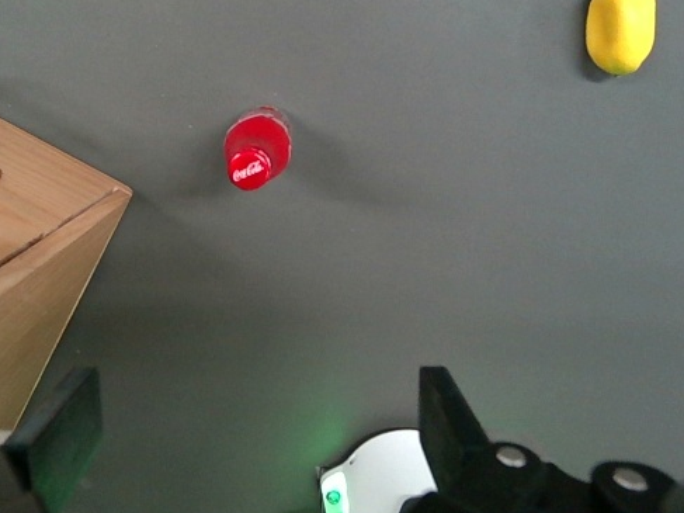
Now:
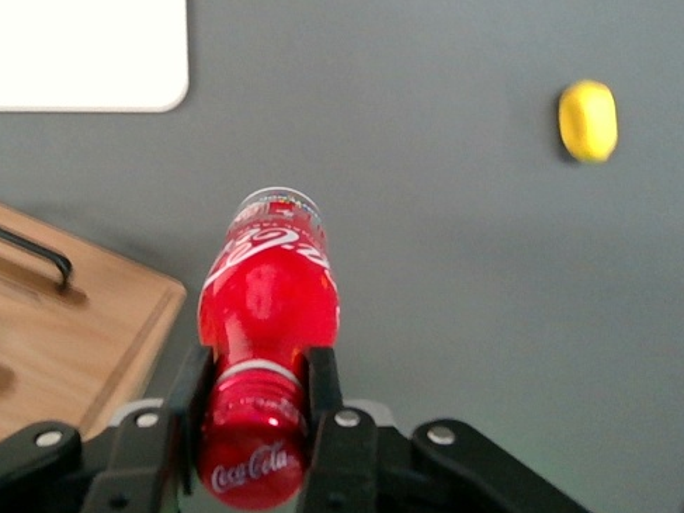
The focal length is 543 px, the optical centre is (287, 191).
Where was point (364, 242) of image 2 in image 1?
[347, 154]
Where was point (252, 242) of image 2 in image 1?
moved
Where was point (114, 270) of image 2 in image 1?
[46, 158]
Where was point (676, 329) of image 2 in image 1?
out of view
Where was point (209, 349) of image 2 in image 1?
on the gripper
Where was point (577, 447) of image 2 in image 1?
[567, 412]
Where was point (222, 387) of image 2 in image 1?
moved
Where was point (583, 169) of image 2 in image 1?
[608, 87]
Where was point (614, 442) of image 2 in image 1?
[608, 408]
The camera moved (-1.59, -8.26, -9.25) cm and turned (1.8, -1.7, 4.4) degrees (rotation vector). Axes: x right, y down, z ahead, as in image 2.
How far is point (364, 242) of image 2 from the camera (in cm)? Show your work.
In image 1: (347, 154)
Lens distortion: small
Corrected for the turn = (347, 154) rotated by (-1.8, 1.7, -4.4) degrees = (361, 166)
Shift in y = 166 - 242 = -76 px
Pixels from centre = 166 - 191 = -25 px
Depth = (focal length · move down - pixels from centre · move ahead) / shift = (543 · (-8.26) - (-25) · (-9.25)) / (-76) = (-4485.18 - 231.25) / (-76) = -4716.43 / (-76) = 62.1 cm
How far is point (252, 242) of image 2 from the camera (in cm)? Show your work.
In image 1: it moved, so can't triangulate
Estimated depth ≈ 20.3 cm
